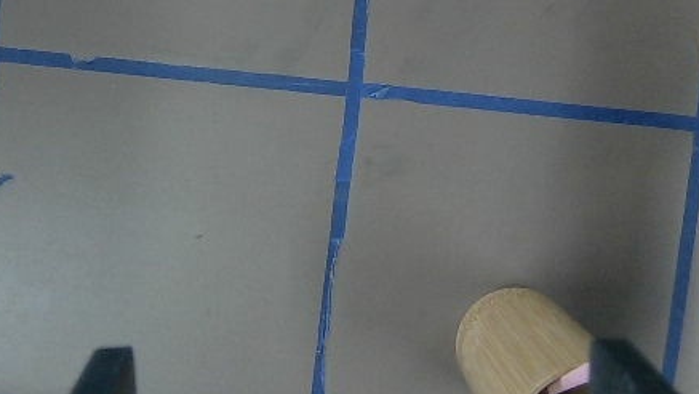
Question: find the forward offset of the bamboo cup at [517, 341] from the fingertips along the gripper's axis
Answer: 26cm ahead.

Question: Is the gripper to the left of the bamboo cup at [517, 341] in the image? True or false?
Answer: True

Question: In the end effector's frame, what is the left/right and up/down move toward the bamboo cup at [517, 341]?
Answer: You'd move 11cm to the right and 12cm down.

